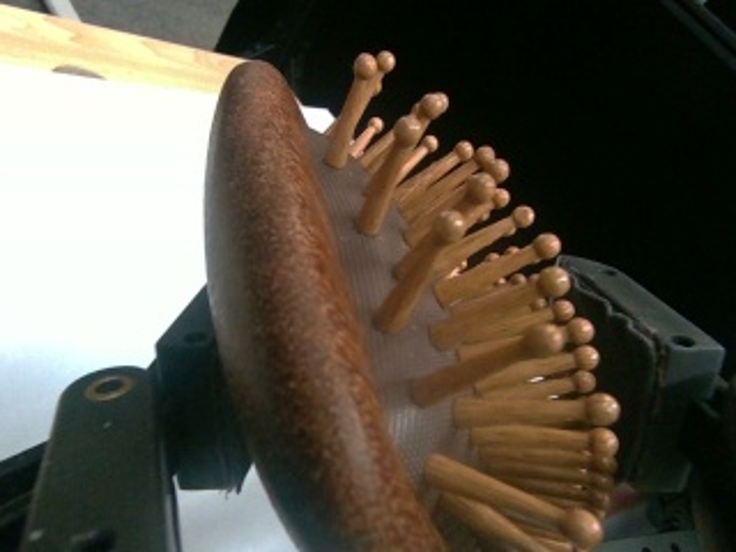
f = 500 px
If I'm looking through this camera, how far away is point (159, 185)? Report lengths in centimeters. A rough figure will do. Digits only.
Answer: 32
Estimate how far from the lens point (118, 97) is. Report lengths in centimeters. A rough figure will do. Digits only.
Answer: 35
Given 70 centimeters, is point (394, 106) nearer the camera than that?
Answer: no
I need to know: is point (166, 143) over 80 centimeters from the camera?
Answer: no
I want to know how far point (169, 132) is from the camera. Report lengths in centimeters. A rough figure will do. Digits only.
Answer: 36
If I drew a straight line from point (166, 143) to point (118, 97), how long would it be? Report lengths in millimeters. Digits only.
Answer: 47
